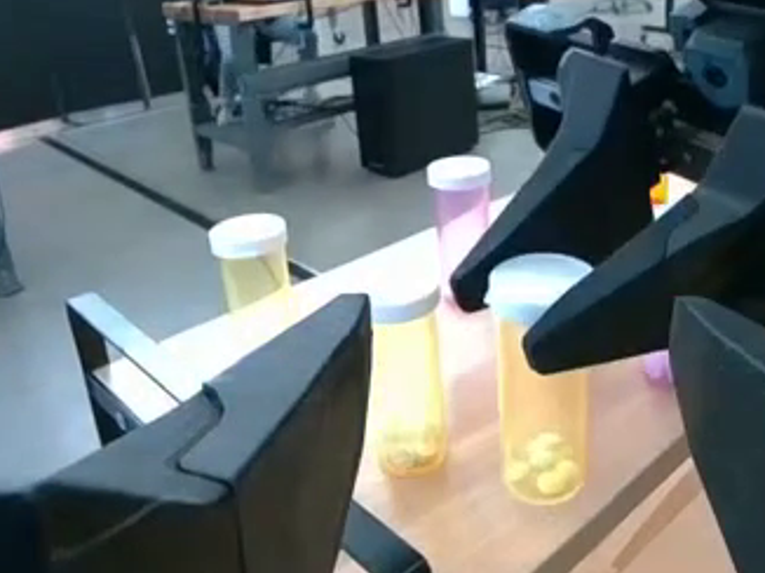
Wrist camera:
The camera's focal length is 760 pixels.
Distance from the fingertips to the white cap at pixel (533, 278): 0.09m.
To line up with the yellow medicine bottle at pixel (252, 238), the gripper must shift left.
The gripper's remaining advance to be level with the yellow medicine bottle at pixel (252, 238) is 0.15m.
